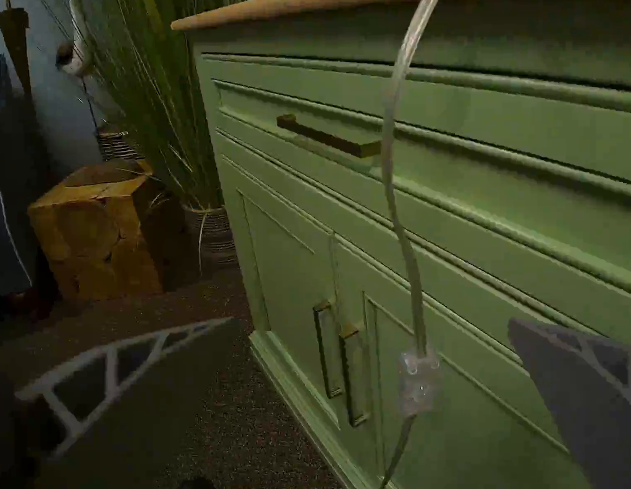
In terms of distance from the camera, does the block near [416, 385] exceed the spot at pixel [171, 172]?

No.

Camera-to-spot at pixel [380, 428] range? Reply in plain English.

The spot at pixel [380, 428] lies at roughly 0.526 meters from the camera.

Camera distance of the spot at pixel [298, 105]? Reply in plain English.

In this image, the depth of the spot at pixel [298, 105] is roughly 0.416 meters.

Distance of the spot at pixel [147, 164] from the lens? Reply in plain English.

From where the picture was taken, the spot at pixel [147, 164] is about 1.367 meters away.

